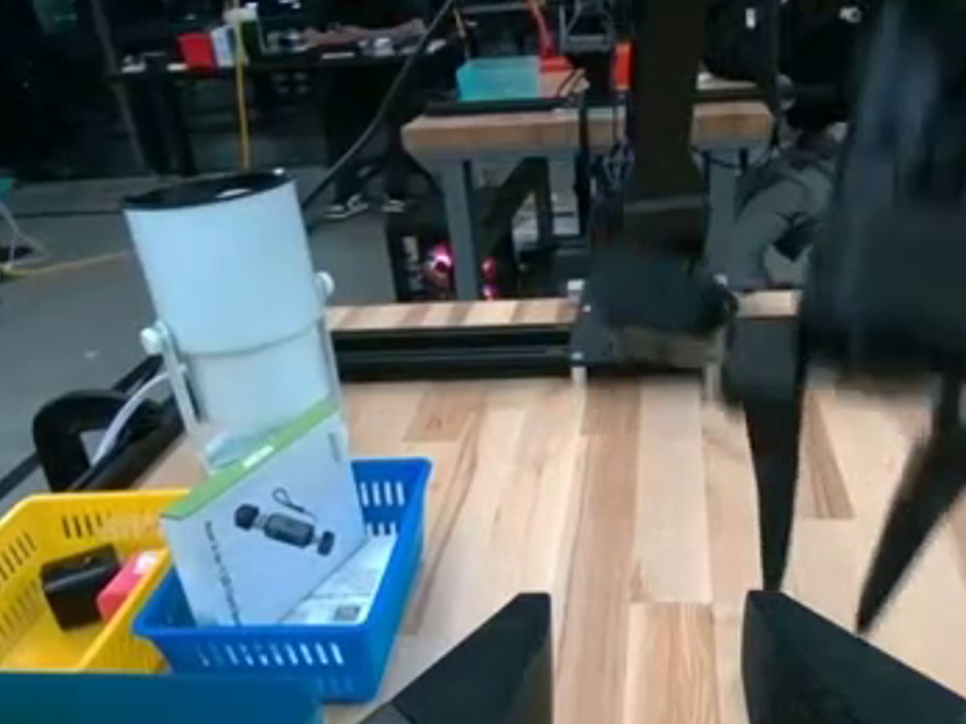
Along the gripper's pointing direction, would the white card located at x=279, y=536 lie beyond a 0.2 meters advance?
yes

what sideways move puts the gripper in line with the white card located at x=279, y=536? Reply in plain English.
From here, 0.161 meters to the left.

